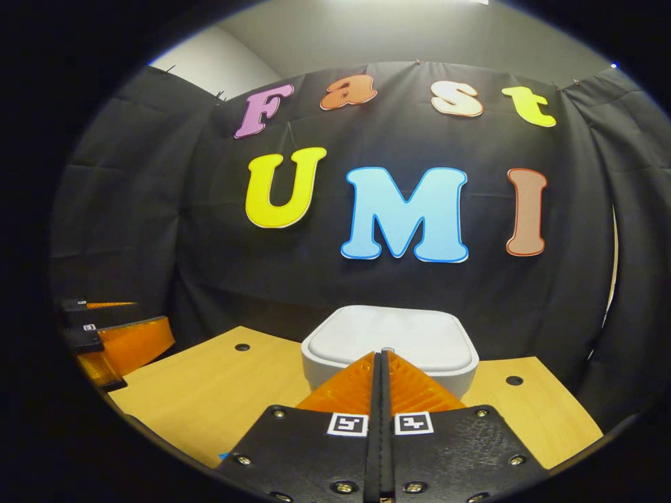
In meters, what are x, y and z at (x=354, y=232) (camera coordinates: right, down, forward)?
(0.051, -0.059, 0.600)

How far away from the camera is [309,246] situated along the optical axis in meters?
0.66

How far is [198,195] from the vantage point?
0.82 m

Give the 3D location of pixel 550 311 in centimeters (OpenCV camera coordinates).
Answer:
(67.0, 22.2, 43.4)

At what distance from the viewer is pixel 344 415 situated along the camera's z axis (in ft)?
0.21

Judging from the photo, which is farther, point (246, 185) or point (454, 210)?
point (246, 185)

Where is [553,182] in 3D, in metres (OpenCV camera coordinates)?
(0.641, -0.258, 0.400)

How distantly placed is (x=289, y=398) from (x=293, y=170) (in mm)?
711

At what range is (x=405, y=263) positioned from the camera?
22.13 inches

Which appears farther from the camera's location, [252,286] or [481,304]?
[252,286]

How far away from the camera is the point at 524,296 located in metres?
0.47

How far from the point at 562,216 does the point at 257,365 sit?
3.442 feet

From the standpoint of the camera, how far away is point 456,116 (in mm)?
501

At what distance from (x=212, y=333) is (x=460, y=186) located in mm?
1093

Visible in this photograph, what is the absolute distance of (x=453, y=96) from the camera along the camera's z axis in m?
0.50

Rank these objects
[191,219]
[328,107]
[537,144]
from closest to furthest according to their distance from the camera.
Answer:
[537,144]
[328,107]
[191,219]

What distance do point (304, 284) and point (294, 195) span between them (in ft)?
1.01

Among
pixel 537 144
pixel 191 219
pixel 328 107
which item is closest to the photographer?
pixel 537 144

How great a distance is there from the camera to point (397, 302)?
589mm

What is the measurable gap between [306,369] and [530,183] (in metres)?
0.73

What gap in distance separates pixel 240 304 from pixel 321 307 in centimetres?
35.3

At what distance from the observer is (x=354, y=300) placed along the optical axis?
0.63 metres
